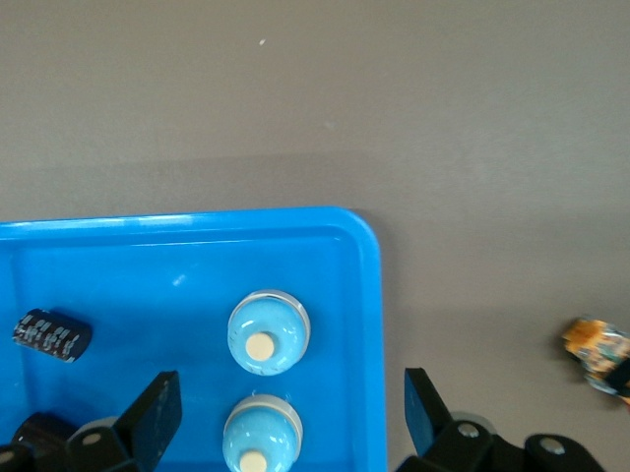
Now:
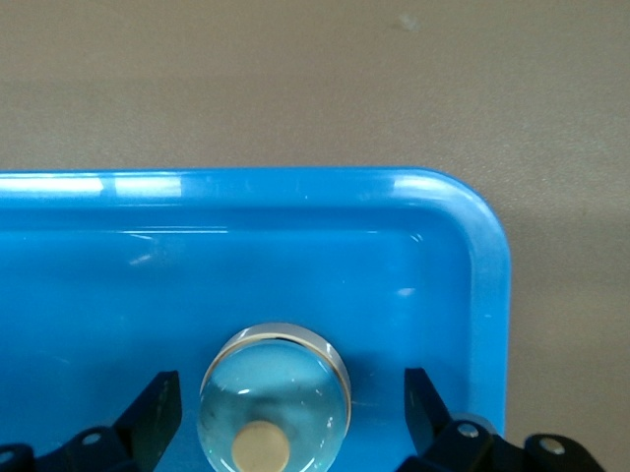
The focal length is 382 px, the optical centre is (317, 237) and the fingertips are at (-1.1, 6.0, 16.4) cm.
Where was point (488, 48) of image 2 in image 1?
[374, 137]
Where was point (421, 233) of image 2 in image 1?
[338, 238]
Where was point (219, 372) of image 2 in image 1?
[239, 312]
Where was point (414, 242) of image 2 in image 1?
[337, 243]
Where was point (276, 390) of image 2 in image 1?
[267, 319]
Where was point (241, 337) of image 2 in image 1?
[250, 296]
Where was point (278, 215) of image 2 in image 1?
[265, 232]
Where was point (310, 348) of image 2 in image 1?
[285, 301]
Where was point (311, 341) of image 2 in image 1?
[286, 297]
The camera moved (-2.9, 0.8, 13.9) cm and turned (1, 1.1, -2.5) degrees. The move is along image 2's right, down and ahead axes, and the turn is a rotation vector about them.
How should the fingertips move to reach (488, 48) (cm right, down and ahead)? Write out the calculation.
Same point in image 1: (374, 137)
Lens distortion: small
With the camera's turn undone = (374, 137) rotated by (-1, -1.1, 2.5) degrees = (370, 147)
Parallax in x = 370 − 488 = -118 px
Pixels from centre = 370 − 317 = 53 px
Depth = (focal length × move right − pixels from centre × move ahead) / parallax = (382 × (-2.9) − 53 × 13.9) / (-118) = (-1107.8 − 736.7) / (-118) = -1844.5 / (-118) = 15.6 cm
Right of the camera = (x − centre x) × depth / focal length = (488 − 317) × 15.6 / 382 = 7.0 cm
Down from the camera = (y − centre y) × depth / focal length = (48 − 237) × 15.6 / 382 = -7.7 cm
Offset = (right, down, depth) − fingertips = (7.0, -7.7, 15.6) − (-1.1, 6.0, 16.4) = (8.1, -13.7, -0.8) cm
Between the fingers? no
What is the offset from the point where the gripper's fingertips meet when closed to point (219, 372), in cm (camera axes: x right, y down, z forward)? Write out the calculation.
Same point in image 1: (239, 312)
Lens distortion: small
With the camera's turn undone = (239, 312) rotated by (-1, -1.1, 2.5) degrees = (228, 316)
Parallax in y = 316 − 372 = -56 px
Pixels from centre = 316 − 237 = 79 px
Depth = (focal length × move down − pixels from centre × move ahead) / parallax = (382 × 0.8 − 79 × 13.9) / (-56) = (305.6 − 1098.1) / (-56) = -792.5 / (-56) = 14.2 cm
Right of the camera = (x − centre x) × depth / focal length = (219 − 317) × 14.2 / 382 = -3.6 cm
Down from the camera = (y − centre y) × depth / focal length = (372 − 237) × 14.2 / 382 = 5.0 cm
Offset = (right, down, depth) − fingertips = (-3.6, 5.0, 14.2) − (-1.1, 6.0, 16.4) = (-2.5, -1.0, -2.2) cm
Between the fingers? maybe
